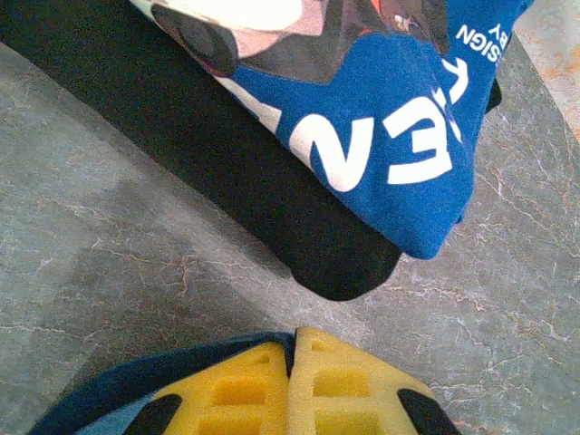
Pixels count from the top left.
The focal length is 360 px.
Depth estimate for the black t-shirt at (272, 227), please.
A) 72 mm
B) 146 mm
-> B
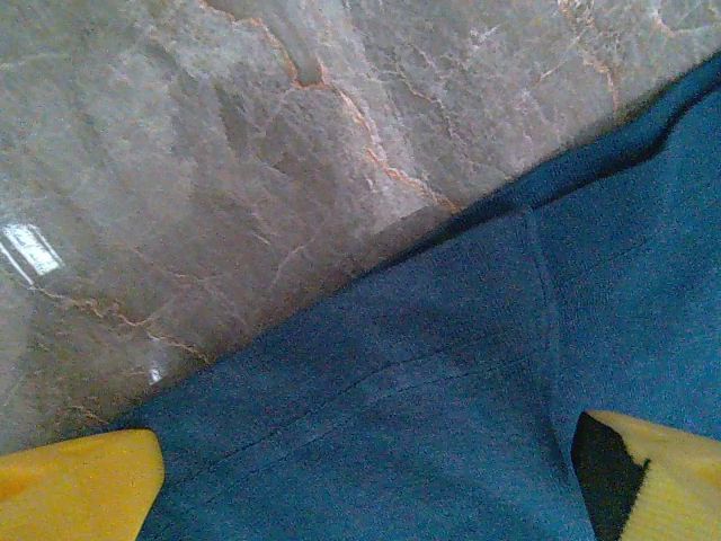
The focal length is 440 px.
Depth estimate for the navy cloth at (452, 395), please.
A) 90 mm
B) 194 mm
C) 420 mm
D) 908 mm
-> A
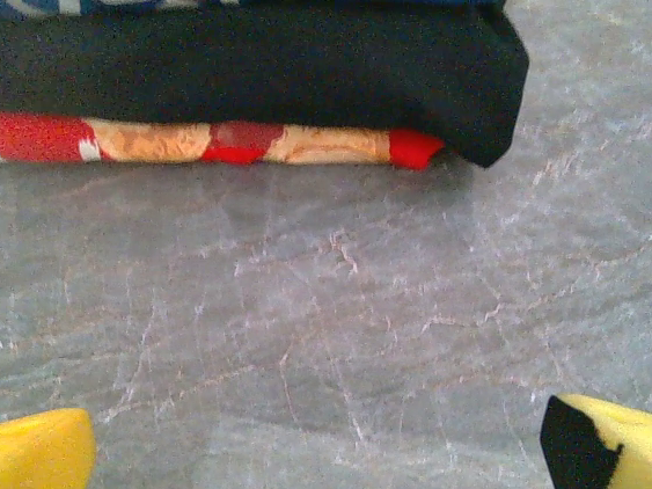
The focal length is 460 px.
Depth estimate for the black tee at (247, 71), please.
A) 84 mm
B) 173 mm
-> B
